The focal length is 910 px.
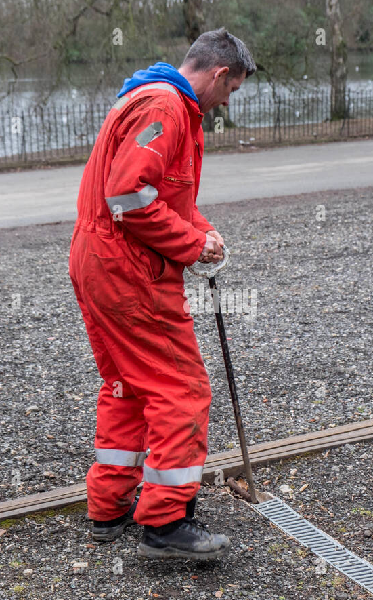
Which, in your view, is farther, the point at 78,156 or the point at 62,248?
the point at 78,156

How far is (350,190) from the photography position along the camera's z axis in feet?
44.6

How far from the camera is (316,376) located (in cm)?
586

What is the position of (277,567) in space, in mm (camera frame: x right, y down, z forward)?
(371, 1085, 3660)

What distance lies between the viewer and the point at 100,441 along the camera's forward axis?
384 cm

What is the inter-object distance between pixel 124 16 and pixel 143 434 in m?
17.9

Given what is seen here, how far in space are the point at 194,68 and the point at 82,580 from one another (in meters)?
2.06

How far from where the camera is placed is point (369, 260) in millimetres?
8991

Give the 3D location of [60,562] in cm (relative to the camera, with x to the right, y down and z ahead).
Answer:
(-52, 108, 374)

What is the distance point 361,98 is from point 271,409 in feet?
67.8

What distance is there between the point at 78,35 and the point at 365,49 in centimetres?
1490

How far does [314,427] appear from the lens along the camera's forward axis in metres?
5.08

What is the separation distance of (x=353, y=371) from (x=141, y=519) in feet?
8.71

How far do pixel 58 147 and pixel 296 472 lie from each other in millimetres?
18315

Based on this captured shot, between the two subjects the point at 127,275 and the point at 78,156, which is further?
the point at 78,156

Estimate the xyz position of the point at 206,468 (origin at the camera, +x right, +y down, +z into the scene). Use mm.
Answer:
(100, 830, 4480)

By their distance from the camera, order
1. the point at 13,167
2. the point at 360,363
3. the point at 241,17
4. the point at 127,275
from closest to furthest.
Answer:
the point at 127,275 < the point at 360,363 < the point at 13,167 < the point at 241,17

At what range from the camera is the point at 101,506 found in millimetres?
3861

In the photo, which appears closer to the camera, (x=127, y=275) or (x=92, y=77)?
(x=127, y=275)

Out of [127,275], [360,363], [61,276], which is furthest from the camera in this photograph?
[61,276]

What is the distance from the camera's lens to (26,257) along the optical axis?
9.83 meters

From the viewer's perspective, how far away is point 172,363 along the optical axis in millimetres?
3595

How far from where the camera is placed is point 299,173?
1614 centimetres
